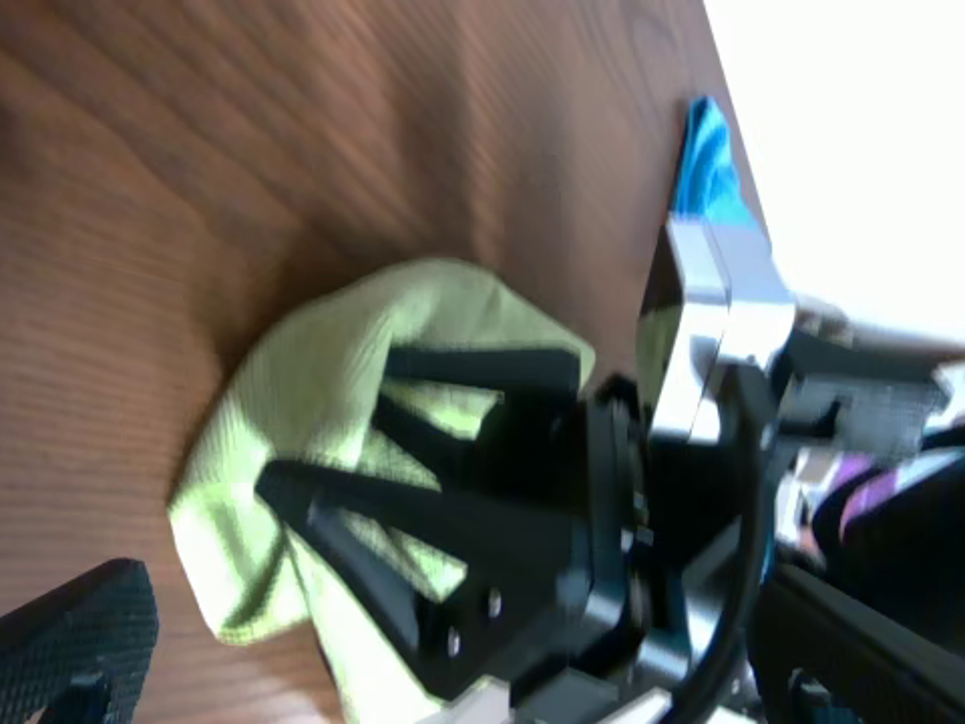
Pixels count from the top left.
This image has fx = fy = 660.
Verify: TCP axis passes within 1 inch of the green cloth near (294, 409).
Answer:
no
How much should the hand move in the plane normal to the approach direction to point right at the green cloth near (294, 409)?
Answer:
left: 1.8 inches and down: 1.1 inches
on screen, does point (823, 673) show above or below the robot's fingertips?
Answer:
below
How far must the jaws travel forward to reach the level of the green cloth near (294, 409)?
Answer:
4.0 inches
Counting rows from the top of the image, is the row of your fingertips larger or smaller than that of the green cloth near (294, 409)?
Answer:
larger
